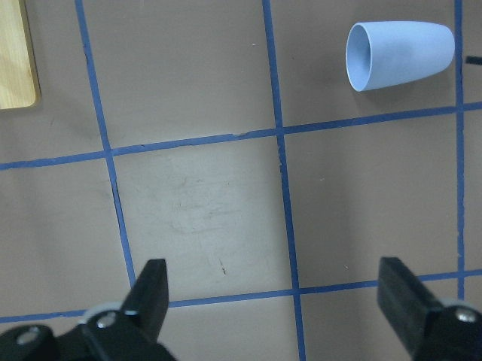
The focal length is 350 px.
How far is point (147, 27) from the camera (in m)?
0.455
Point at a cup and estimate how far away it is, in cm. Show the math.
Pixel: (388, 53)
Edges: (398, 21), (402, 83)
Span in pixels = sqrt((402 - 398)^2 + (83 - 21)^2) = 62 px
Real span ≈ 6.9 cm
Depth = focal length * real span / span in pixels = 350 * 6.9 / 62 = 39.0 cm
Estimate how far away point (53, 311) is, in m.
0.537
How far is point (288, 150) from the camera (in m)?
0.482
